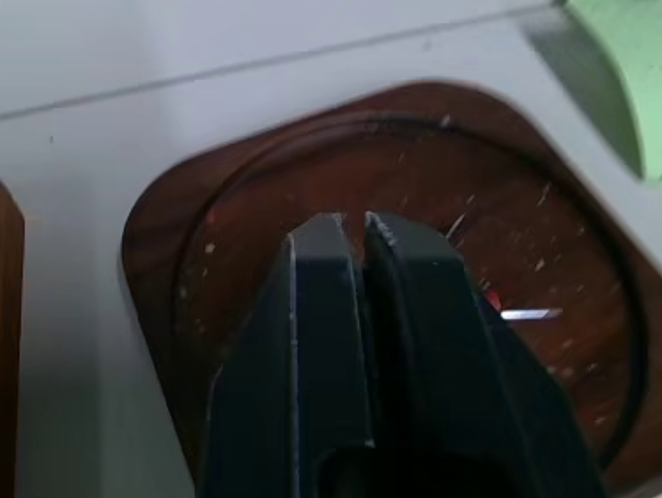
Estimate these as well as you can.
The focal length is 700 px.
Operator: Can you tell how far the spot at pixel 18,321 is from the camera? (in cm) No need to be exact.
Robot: 13 centimetres.
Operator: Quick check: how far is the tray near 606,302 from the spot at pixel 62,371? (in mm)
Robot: 102 millimetres.
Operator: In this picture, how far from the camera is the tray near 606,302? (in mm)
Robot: 136 millimetres.
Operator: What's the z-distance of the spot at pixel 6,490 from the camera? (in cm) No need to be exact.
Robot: 11 centimetres.
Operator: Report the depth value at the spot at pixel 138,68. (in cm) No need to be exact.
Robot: 18 centimetres.
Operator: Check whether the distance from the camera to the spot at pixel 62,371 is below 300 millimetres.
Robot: Yes.
